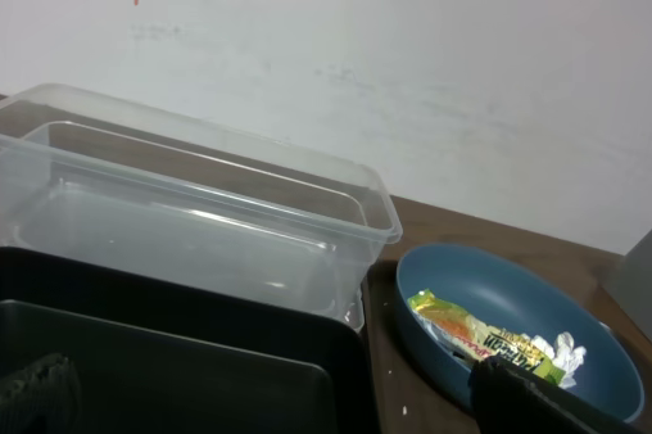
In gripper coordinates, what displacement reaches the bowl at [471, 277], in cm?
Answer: 20.5 centimeters to the right, 16.0 centimeters down, 29.5 centimeters forward
